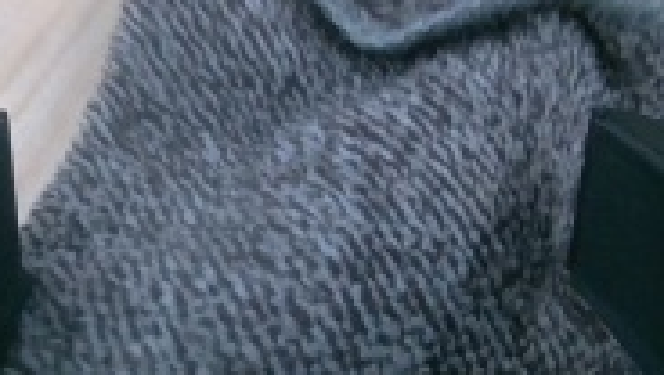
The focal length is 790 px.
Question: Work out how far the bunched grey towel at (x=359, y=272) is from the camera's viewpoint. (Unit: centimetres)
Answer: roughly 9.4 centimeters

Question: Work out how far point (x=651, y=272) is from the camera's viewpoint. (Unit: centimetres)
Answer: roughly 8.6 centimeters

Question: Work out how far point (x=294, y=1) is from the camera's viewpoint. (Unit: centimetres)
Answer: roughly 12.1 centimeters

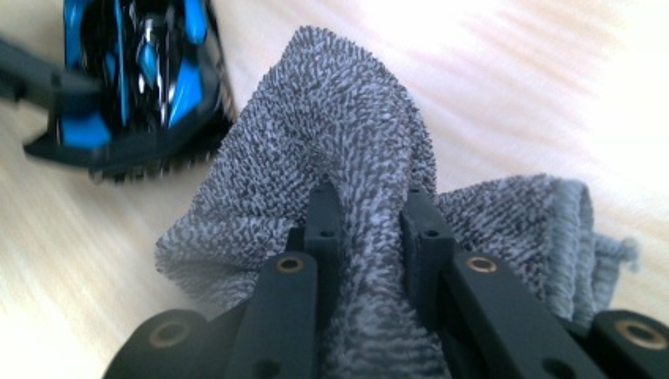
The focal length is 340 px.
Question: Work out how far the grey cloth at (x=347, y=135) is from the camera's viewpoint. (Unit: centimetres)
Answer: roughly 8.5 centimeters

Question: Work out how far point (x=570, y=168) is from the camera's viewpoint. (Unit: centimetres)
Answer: roughly 13.8 centimeters

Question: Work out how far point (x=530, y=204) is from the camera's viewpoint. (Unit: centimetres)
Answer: roughly 9.1 centimeters

